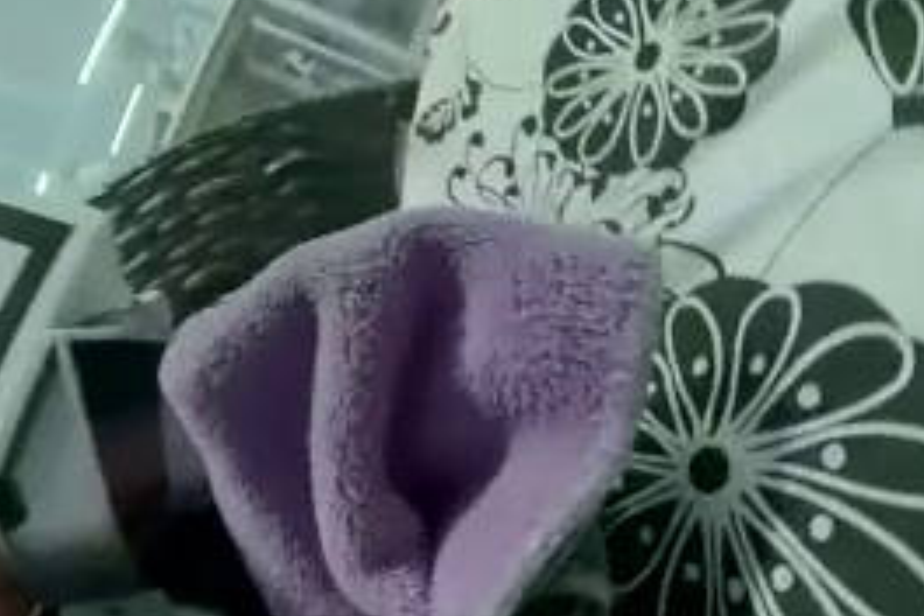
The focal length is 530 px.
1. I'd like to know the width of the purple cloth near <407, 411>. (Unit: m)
About 0.075 m across.
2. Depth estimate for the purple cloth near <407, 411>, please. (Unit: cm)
9.5 cm, roughly.
